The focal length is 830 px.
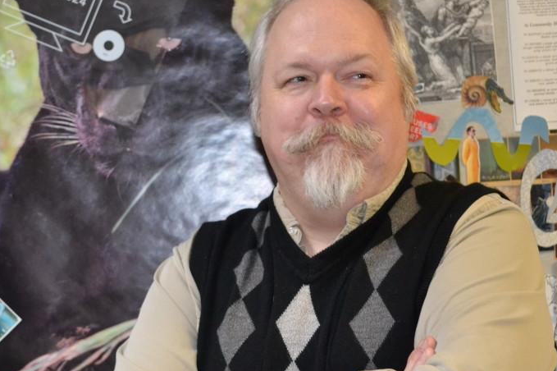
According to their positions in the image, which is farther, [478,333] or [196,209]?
[196,209]

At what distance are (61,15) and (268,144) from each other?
0.77 m

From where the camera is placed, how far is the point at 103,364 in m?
2.01

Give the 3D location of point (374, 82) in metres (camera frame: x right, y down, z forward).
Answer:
(0.18, -0.19, 1.54)

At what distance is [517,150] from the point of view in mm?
2042

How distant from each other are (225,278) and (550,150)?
36.8 inches

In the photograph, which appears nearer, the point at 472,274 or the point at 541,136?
the point at 472,274

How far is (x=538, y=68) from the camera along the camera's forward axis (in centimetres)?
206

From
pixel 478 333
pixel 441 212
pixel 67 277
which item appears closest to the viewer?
pixel 478 333

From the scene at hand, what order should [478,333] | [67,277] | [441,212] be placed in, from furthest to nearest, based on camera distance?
[67,277], [441,212], [478,333]

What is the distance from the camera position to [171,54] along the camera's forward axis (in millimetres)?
2039

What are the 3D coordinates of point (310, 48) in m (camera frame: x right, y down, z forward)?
(0.06, -0.25, 1.54)

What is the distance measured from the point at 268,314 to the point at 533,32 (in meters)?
1.05

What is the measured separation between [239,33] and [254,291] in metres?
0.76

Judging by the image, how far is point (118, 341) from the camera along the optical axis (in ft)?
6.62

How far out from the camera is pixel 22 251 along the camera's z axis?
2.02 m

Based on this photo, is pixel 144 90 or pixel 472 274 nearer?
pixel 472 274

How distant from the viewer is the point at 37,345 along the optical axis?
2.01 metres

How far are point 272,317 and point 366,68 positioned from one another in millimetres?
487

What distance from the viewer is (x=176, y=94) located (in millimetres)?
2040

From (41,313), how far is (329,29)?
3.32 feet

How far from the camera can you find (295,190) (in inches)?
61.5

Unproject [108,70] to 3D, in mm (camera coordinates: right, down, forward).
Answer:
(-418, -282, 2037)
